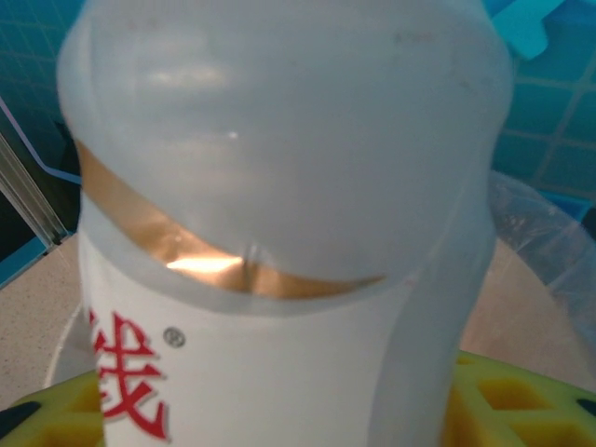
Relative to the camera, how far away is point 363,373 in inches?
2.11

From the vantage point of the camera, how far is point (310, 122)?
6.0 centimetres

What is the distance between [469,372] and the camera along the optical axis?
73 mm

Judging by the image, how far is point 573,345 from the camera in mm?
163

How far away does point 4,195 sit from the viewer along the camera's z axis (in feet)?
2.060

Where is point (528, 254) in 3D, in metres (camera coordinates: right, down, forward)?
(0.128, 0.015, 0.203)

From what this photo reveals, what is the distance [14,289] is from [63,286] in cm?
8.4

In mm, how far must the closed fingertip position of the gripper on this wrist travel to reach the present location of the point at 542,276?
162

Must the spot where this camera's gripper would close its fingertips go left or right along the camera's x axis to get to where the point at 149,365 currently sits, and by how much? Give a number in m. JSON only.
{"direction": "left", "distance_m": 0.024}

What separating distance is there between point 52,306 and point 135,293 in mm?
640

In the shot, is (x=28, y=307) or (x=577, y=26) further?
(x=28, y=307)

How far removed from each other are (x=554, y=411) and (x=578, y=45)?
22.3 cm

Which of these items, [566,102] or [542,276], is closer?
[542,276]

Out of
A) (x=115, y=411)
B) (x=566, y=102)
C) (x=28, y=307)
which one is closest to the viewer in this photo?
(x=115, y=411)

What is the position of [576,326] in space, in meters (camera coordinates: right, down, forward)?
(0.129, 0.046, 0.167)

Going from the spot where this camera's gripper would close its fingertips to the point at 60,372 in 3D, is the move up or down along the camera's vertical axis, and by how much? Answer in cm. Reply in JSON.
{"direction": "down", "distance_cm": 3.8}

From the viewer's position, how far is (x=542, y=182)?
0.255 meters

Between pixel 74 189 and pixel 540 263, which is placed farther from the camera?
pixel 74 189

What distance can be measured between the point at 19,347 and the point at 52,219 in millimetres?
263

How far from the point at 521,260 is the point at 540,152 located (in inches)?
3.47

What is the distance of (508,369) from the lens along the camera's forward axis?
74 mm

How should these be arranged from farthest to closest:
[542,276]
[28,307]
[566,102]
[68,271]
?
[68,271]
[28,307]
[566,102]
[542,276]

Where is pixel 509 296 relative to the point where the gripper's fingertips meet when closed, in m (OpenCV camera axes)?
(0.115, 0.004, 0.108)

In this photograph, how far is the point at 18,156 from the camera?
60.1 centimetres

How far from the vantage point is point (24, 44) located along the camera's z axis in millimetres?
411

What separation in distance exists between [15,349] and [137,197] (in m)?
0.625

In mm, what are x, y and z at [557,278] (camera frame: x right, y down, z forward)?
(133, 27, 186)
